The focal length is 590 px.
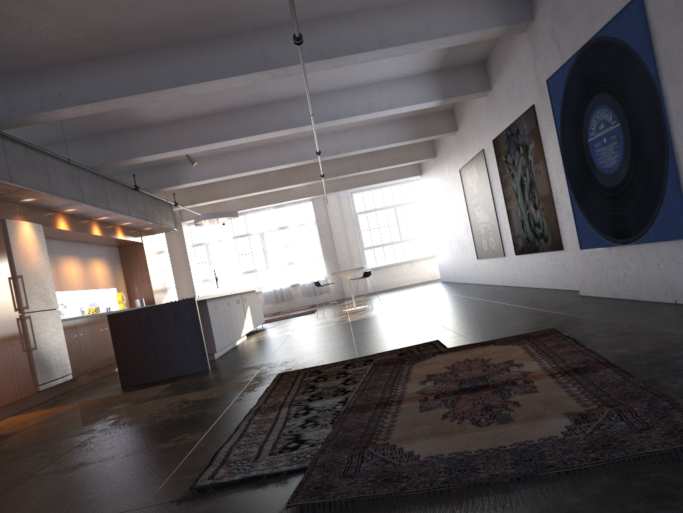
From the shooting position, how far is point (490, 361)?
432 centimetres

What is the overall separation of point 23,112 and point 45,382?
3429 mm

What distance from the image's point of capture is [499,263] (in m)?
11.9

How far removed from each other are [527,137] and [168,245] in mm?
12846

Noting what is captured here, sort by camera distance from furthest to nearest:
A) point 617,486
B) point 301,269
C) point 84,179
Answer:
point 301,269 > point 84,179 > point 617,486

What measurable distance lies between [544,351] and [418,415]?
1473mm

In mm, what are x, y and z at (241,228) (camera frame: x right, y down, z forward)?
(-4529, -1472, 21415)

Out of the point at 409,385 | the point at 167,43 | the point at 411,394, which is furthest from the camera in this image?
the point at 167,43

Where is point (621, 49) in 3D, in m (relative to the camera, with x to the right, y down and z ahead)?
(2.35, -2.02, 5.44)

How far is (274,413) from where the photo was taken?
13.4 ft

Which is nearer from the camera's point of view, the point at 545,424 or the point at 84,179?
the point at 545,424

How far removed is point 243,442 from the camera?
342 cm

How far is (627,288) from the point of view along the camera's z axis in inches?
247

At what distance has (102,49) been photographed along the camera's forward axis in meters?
6.82

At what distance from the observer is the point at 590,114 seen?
6294mm

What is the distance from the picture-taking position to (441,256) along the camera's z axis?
59.8 feet

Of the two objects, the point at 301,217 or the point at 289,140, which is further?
the point at 301,217

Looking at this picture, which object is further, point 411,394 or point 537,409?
point 411,394

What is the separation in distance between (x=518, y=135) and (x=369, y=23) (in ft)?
10.7

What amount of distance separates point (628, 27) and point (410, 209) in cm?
1663

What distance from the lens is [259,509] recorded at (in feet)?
7.88

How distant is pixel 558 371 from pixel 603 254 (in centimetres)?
354

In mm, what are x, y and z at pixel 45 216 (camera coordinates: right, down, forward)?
(-4790, -785, 8814)
